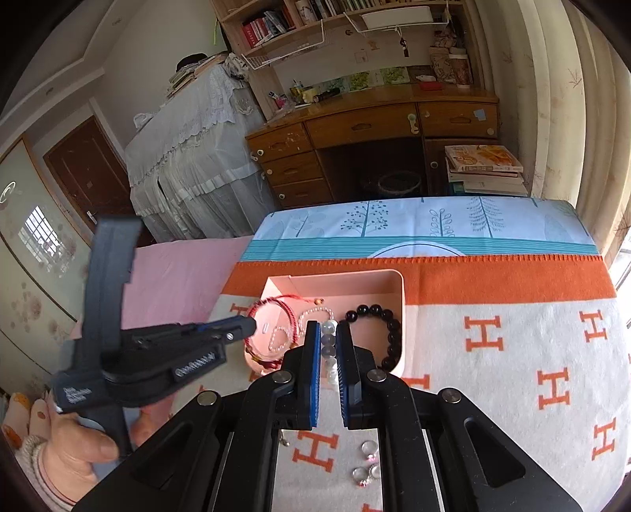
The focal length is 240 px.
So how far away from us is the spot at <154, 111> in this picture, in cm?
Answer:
It's about 124.1cm away.
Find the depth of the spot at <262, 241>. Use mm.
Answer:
About 480mm from the camera.
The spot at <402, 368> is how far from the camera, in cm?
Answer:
Around 22.7cm.
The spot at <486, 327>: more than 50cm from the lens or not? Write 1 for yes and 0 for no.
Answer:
0
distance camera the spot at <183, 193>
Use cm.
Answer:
Maybe 134.5cm.
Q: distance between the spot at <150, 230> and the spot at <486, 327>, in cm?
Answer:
Looks like 262.9cm.
